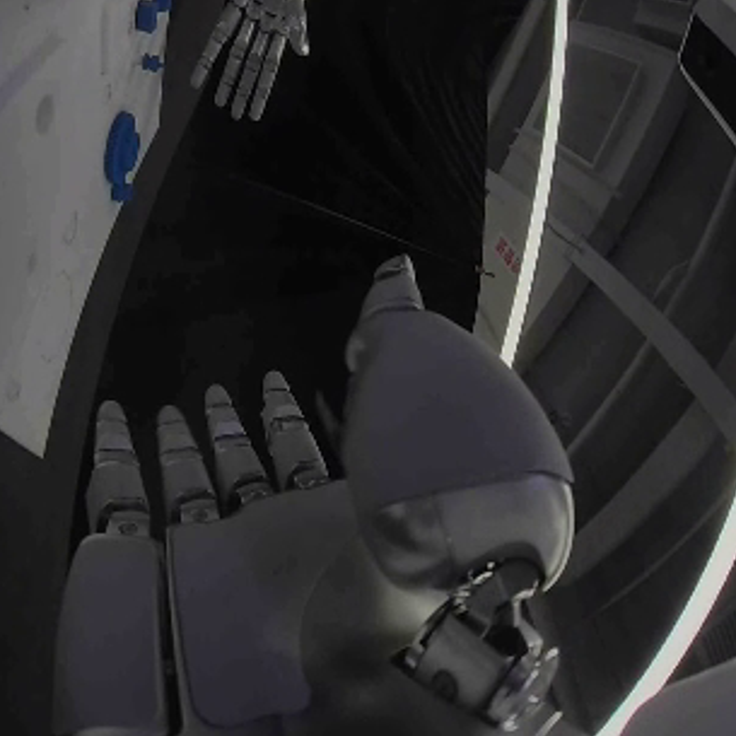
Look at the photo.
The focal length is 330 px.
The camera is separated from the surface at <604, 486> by 2.60 metres.
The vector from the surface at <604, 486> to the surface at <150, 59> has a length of 3.60 metres.
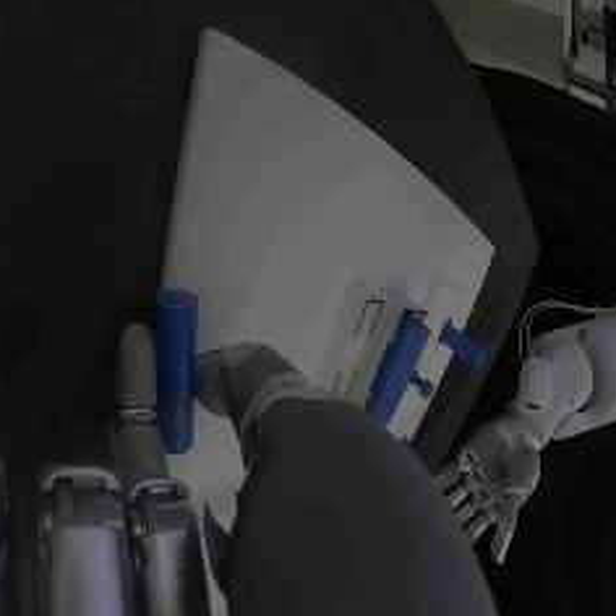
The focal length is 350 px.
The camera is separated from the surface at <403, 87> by 0.19 metres.
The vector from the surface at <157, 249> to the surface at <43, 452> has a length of 0.07 metres.
